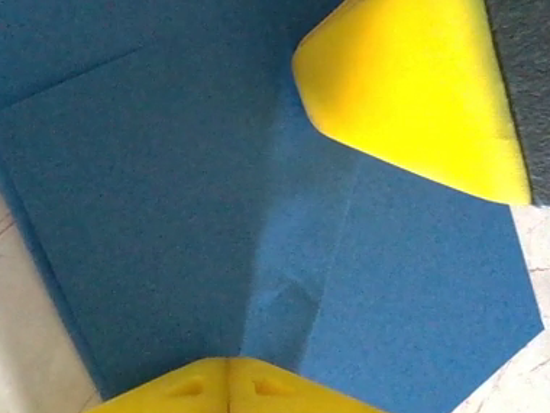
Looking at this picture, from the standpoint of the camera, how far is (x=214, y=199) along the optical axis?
9.3 centimetres

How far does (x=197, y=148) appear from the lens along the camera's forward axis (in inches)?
3.54

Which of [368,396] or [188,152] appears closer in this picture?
[188,152]

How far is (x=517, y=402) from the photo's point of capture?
5.54 inches

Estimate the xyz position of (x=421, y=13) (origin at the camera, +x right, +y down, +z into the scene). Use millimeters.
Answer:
(17, -23, 68)

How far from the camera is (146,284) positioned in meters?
0.087

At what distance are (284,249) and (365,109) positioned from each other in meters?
0.030

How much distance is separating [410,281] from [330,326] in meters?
0.021

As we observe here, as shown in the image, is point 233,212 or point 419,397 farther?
point 419,397

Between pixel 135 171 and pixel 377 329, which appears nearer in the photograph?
pixel 135 171

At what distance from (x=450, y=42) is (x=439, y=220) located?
0.196 feet

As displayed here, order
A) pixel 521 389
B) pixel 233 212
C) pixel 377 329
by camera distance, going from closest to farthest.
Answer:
1. pixel 233 212
2. pixel 377 329
3. pixel 521 389

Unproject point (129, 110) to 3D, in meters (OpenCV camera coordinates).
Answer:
(-0.022, -0.014, 0.083)

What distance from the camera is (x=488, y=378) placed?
5.30 inches

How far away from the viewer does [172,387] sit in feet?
0.263

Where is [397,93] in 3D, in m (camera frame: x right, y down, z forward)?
(0.016, -0.015, 0.078)

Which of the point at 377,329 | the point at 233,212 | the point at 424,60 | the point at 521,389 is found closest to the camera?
the point at 424,60

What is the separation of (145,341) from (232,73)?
4.5 centimetres

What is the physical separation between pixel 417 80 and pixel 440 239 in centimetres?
5.6

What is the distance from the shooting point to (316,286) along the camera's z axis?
106mm

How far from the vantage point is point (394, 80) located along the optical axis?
0.253ft

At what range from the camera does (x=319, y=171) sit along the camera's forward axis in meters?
0.103

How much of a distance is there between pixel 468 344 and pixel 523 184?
6.6 cm
